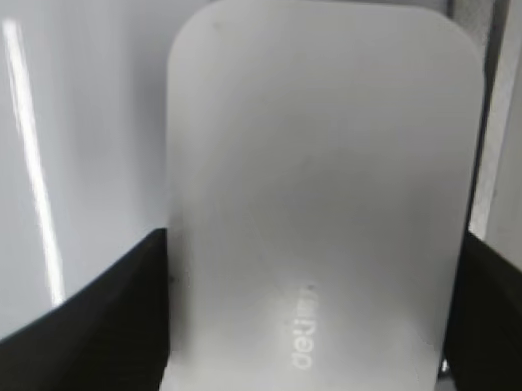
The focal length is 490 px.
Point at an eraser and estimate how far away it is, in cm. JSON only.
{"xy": [322, 126], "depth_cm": 9.5}
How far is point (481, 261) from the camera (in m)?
0.098
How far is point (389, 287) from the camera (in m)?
0.103
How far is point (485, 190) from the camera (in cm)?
13.5
